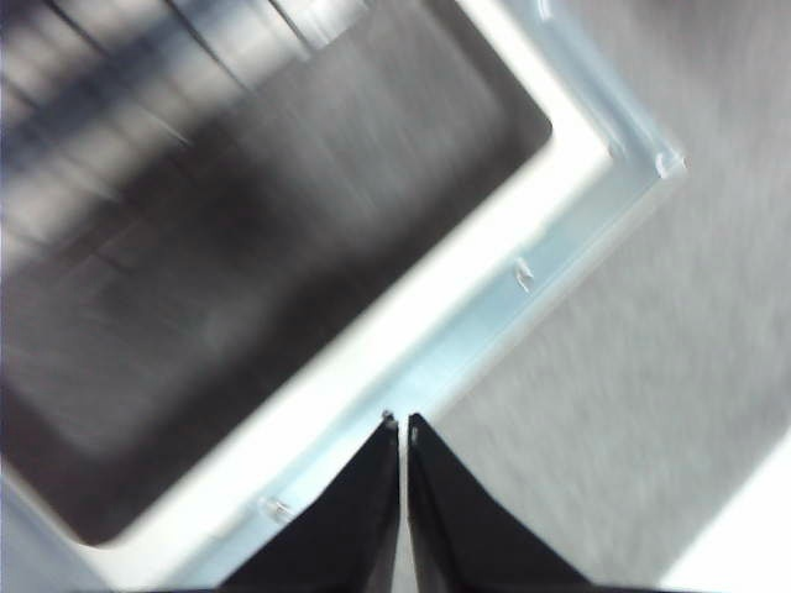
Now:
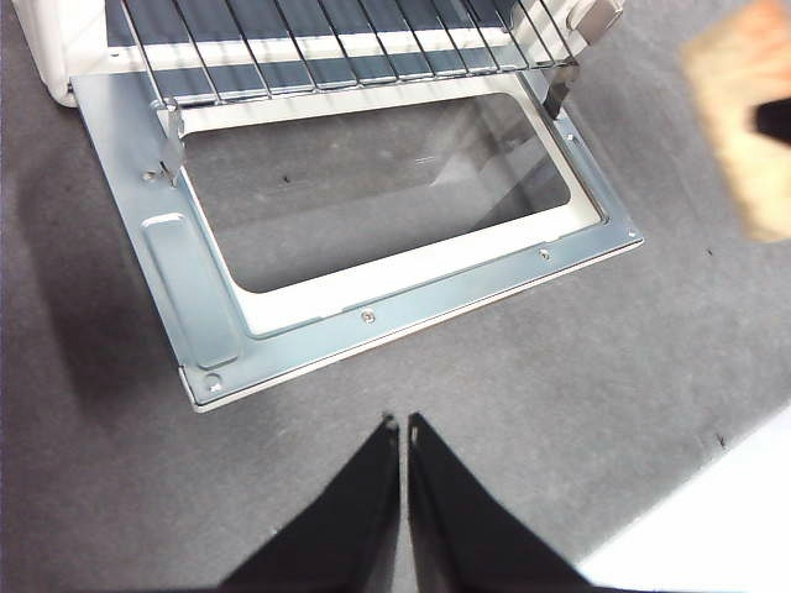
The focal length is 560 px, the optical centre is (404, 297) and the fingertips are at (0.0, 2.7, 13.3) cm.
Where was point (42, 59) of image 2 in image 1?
out of view
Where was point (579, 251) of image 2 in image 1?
[576, 236]
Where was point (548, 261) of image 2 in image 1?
[530, 284]
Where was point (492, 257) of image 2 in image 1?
[442, 322]
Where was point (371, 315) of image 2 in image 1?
[283, 506]
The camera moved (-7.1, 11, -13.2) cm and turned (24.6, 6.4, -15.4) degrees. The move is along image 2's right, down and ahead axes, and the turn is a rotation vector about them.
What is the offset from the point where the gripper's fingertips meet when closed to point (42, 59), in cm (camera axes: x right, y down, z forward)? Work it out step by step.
Same point in image 1: out of view, so can't triangulate
Estimated depth ≈ 24.4 cm
Right of the camera = (x - centre x) * depth / focal length = (42 - 404) * 24.4 / 560 = -15.8 cm
Down from the camera = (y - centre y) * depth / focal length = (59 - 297) * 24.4 / 560 = -10.4 cm
From the fingertips = (right, down, depth) - fingertips = (-15.8, -10.4, 24.4) - (0.0, 2.7, 13.3) = (-15.8, -13.1, 11.1) cm
Would the fingertips close on that exact spot? no
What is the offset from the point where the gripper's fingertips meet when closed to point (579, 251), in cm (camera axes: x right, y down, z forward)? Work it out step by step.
Same point in image 1: (576, 236)
Lens distortion: small
With the camera's turn undone = (576, 236) rotated by (-24.6, -6.4, 15.4) degrees = (495, 521)
Shift in y = 521 - 251 = 270 px
Pixels from centre = 521 - 297 = 224 px
Depth = (focal length * move down - pixels from centre * move ahead) / shift = (560 * 11 - 224 * (-13.2)) / 270 = (6160 - (-2956.8)) / 270 = 9116.8 / 270 = 33.8 cm
Right of the camera = (x - centre x) * depth / focal length = (579 - 404) * 33.8 / 560 = 10.6 cm
Down from the camera = (y - centre y) * depth / focal length = (251 - 297) * 33.8 / 560 = -2.8 cm
From the fingertips = (right, down, depth) - fingertips = (10.6, -2.8, 33.8) - (0.0, 2.7, 13.3) = (10.6, -5.5, 20.5) cm
Would the fingertips close on that exact spot? no
